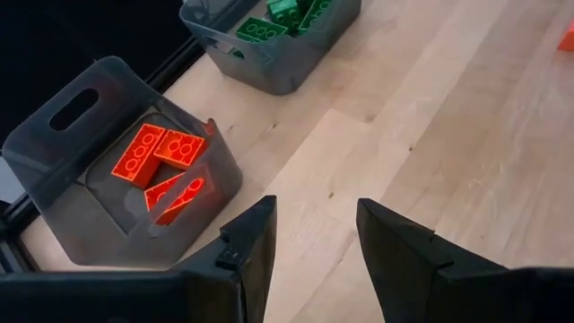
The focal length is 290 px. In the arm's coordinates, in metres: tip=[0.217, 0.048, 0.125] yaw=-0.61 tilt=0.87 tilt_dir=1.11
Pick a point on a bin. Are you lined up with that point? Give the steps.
Bin: at (65, 147)
Where the gripper would land, going straight down: (334, 273)
Gap right in the image ≈ -0.277 m
Gap up in the image ≈ 0.132 m
Image right, in the arm's axes = (cos(yaw), sin(yaw)) = (cos(-0.61), sin(-0.61)) = (0.820, -0.573)
Image up, in the arm's axes = (-sin(yaw), cos(yaw)) = (0.573, 0.820)
Move = gap right × image right + gap up × image up = -0.277 × (0.820, -0.573) + 0.132 × (0.573, 0.820) = (-0.152, 0.267) m
New position = tip + move = (0.217, 0.048) + (-0.152, 0.267) = (0.065, 0.315) m
Length of the move = √((-0.152)² + 0.267²) = 0.307 m
Lined up (within 0.02 m)? 0.307 ≥ 0.02, so no
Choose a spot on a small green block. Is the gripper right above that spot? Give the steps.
Small green block: at (257, 30)
Where the gripper would land, going straight down: (334, 273)
Gap right in the image ≈ -0.068 m
Gap up in the image ≈ 0.273 m
Image right, in the arm's axes = (cos(yaw), sin(yaw)) = (cos(-0.61), sin(-0.61)) = (0.820, -0.573)
Image up, in the arm's axes = (-sin(yaw), cos(yaw)) = (0.573, 0.820)
Move = gap right × image right + gap up × image up = -0.068 × (0.820, -0.573) + 0.273 × (0.573, 0.820) = (0.101, 0.263) m
New position = tip + move = (0.217, 0.048) + (0.101, 0.263) = (0.318, 0.311) m
Length of the move = √(0.101² + 0.263²) = 0.282 m
Lined up (within 0.02 m)? 0.282 ≥ 0.02, so no
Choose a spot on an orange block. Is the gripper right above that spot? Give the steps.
Orange block: at (136, 166)
Where the gripper would land, going straight down: (334, 273)
Gap right in the image ≈ -0.187 m
Gap up in the image ≈ 0.104 m
Image right, in the arm's axes = (cos(yaw), sin(yaw)) = (cos(-0.61), sin(-0.61)) = (0.820, -0.573)
Image up, in the arm's axes = (-sin(yaw), cos(yaw)) = (0.573, 0.820)
Move = gap right × image right + gap up × image up = -0.187 × (0.820, -0.573) + 0.104 × (0.573, 0.820) = (-0.094, 0.192) m
New position = tip + move = (0.217, 0.048) + (-0.094, 0.192) = (0.123, 0.240) m
Length of the move = √((-0.094)² + 0.192²) = 0.214 m
Lined up (within 0.02 m)? 0.214 ≥ 0.02, so no
